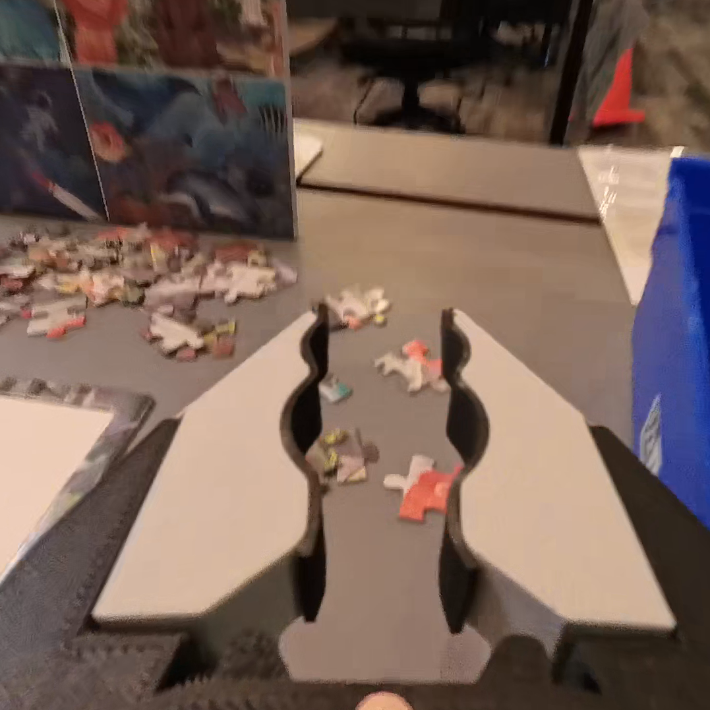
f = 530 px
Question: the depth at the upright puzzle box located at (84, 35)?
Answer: ~0.364 metres.

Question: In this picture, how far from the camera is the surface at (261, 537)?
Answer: ~0.073 metres.

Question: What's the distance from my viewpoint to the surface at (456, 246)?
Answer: ~0.402 metres.

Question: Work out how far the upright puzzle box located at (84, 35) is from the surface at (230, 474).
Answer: ~0.395 metres.

